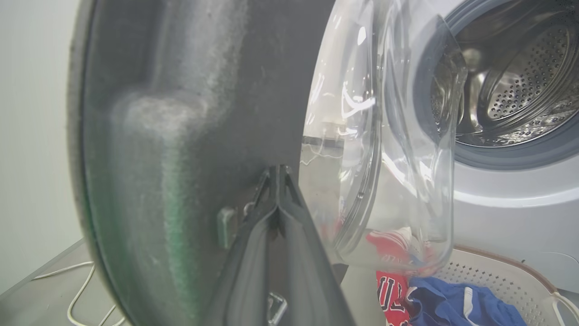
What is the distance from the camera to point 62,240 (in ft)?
2.394

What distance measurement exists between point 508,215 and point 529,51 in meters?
0.498

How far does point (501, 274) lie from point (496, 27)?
654 millimetres

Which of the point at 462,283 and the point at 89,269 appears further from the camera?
the point at 89,269

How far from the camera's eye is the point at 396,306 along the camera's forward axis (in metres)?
0.374

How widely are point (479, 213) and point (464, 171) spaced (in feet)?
0.342

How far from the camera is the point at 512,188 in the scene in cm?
44.4

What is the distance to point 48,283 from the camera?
2.243 feet

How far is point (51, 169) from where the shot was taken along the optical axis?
25.83 inches

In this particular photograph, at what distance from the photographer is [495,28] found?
0.599 meters

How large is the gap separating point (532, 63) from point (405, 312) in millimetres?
772

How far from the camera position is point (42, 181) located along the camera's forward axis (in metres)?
0.644

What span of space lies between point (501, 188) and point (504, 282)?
0.204m

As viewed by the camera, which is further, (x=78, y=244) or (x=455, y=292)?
(x=78, y=244)

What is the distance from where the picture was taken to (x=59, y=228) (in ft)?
2.339

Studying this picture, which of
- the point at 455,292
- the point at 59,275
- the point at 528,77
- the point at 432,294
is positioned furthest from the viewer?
the point at 59,275

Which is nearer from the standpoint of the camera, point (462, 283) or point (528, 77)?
point (462, 283)

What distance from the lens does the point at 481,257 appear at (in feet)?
1.522

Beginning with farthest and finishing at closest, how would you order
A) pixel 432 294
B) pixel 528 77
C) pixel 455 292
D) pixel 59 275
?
pixel 59 275 > pixel 528 77 > pixel 455 292 > pixel 432 294

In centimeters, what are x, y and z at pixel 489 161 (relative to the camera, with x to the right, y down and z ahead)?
(41.7, 1.0, 44.3)

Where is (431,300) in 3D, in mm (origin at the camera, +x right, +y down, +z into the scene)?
(276, 275, 409)

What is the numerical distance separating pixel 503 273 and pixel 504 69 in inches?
22.84

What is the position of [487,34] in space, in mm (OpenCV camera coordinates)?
(585, -357, 616)
